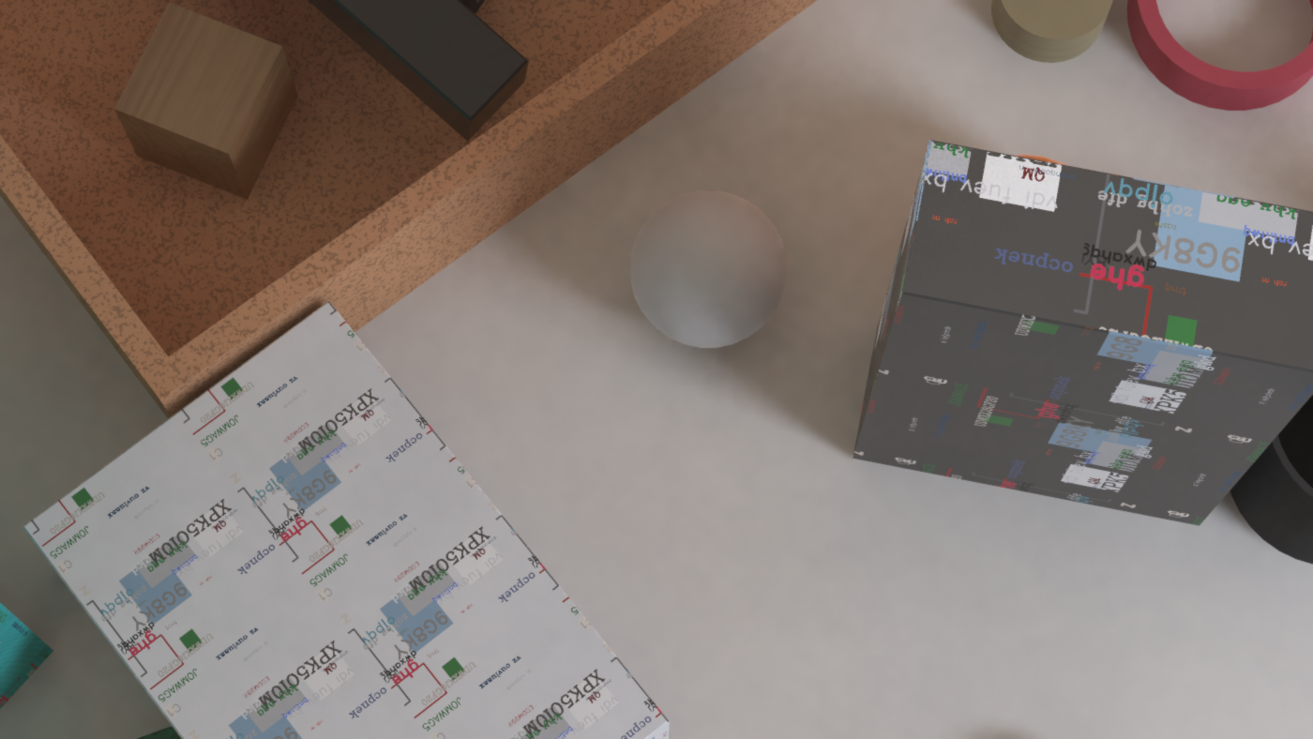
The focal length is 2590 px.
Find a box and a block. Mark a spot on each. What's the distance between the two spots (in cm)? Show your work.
Box: pixel (1088, 334), depth ≈ 90.2 cm
Block: pixel (207, 100), depth ≈ 109.5 cm
Offset in the image plane ≈ 35.5 cm
Depth offset = 109.5 − 90.2 = 19.3 cm
Distance = √(offset in the image plane² + depth offset²) = √(35.5² + 19.3²) = 40.4 cm
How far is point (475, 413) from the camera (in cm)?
111.4
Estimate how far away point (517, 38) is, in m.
1.162
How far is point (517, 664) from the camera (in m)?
1.014
